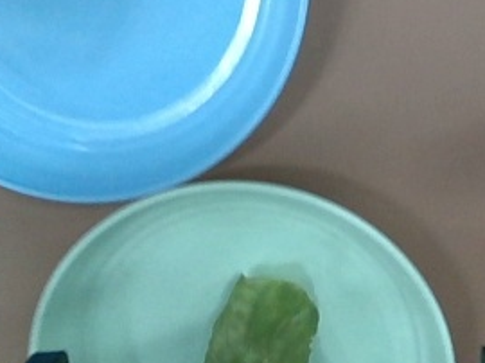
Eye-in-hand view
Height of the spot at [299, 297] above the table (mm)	16
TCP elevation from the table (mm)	151
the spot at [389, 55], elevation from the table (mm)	0
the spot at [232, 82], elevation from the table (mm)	16
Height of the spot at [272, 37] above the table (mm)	21
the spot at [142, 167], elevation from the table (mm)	21
